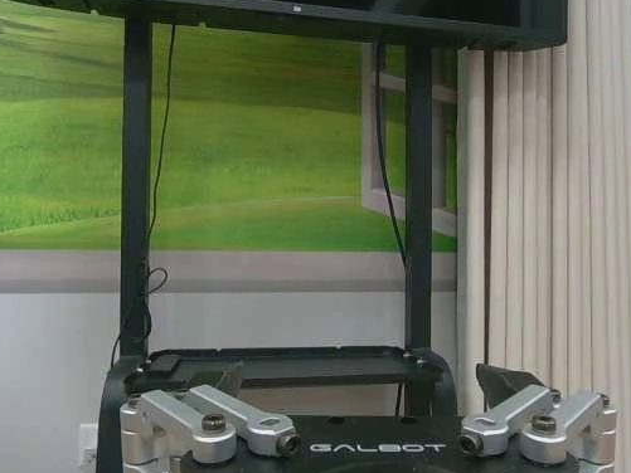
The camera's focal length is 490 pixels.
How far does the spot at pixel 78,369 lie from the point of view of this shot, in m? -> 0.97m.
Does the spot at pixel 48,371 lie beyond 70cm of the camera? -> Yes.
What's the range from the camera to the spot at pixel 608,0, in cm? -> 98cm.
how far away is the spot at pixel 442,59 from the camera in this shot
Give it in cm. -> 107cm.
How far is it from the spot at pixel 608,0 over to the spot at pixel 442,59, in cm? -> 34cm.
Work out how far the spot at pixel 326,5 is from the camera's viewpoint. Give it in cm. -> 81cm.
